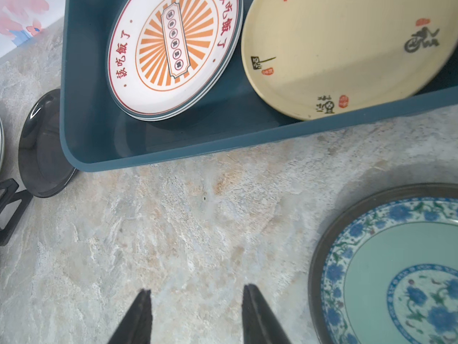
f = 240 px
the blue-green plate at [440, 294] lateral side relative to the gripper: right
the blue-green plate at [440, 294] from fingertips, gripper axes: 0.165 m to the right, then 0.057 m down, then 0.049 m forward
